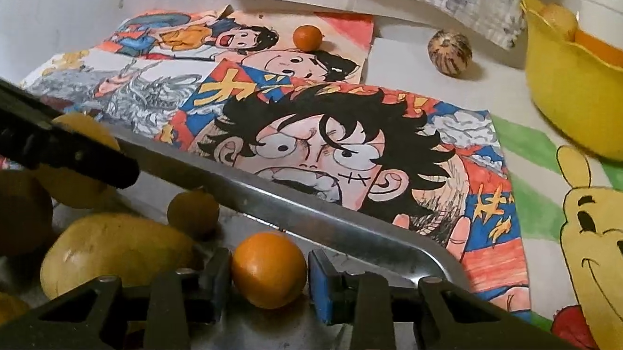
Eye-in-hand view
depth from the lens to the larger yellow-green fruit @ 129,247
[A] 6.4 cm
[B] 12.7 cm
[B]
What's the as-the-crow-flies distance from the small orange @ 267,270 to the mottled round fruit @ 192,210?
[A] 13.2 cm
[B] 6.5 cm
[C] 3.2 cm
[B]
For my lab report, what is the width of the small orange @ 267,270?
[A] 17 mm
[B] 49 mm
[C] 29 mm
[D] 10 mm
[C]
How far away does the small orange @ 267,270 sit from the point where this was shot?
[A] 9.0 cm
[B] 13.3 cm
[B]
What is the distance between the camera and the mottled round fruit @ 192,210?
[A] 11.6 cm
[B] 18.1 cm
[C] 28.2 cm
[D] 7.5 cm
[B]
